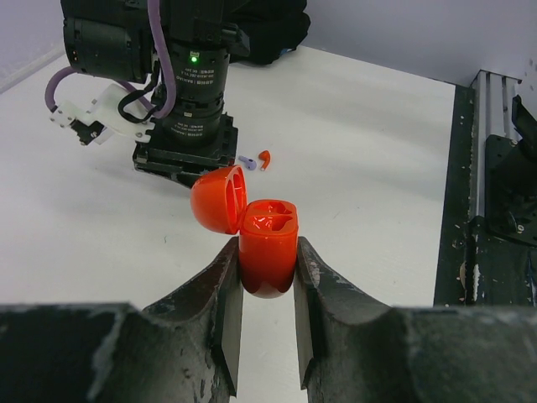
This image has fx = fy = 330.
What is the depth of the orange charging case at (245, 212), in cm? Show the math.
Real size ~ 4.6 cm
Edge pixels: (216, 170), (292, 279)
Size in pixels = sqrt((292 - 216)**2 + (279 - 170)**2) = 133 px
Distance from the camera = focal length * real size / size in pixels = 330 * 4.6 / 133 = 11.4 cm
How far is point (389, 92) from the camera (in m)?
0.59
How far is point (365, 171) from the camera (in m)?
0.47
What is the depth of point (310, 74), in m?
0.61
